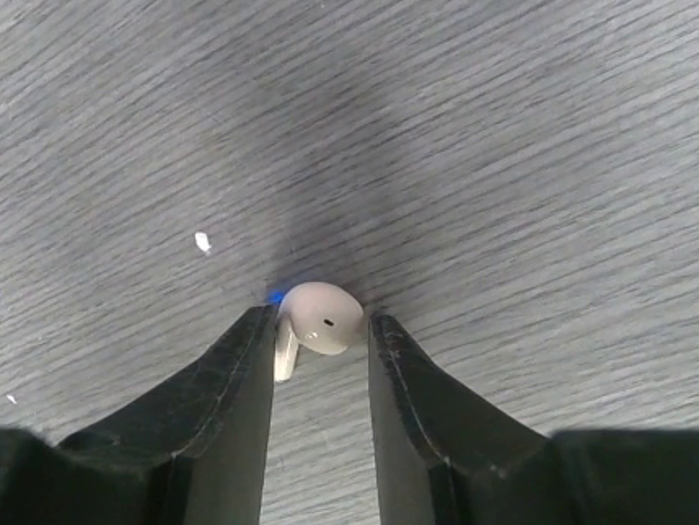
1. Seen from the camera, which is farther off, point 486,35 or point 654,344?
point 654,344
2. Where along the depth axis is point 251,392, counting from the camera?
0.107 m
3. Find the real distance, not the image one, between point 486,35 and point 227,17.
0.051 m
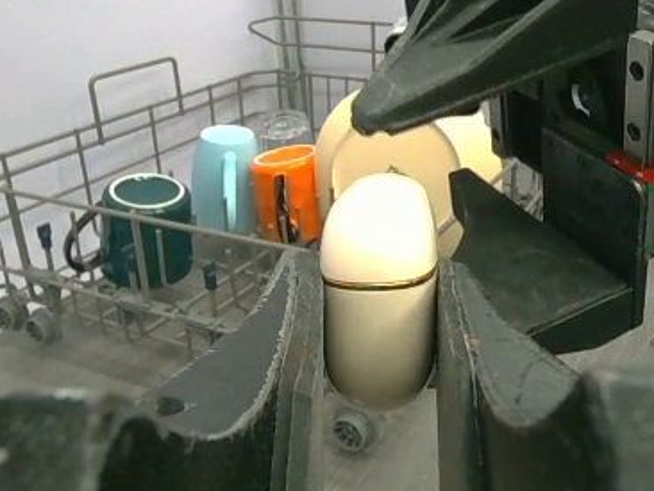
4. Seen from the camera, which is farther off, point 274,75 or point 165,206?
point 274,75
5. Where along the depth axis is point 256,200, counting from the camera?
0.757 m
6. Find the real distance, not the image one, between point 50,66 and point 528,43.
0.688 m
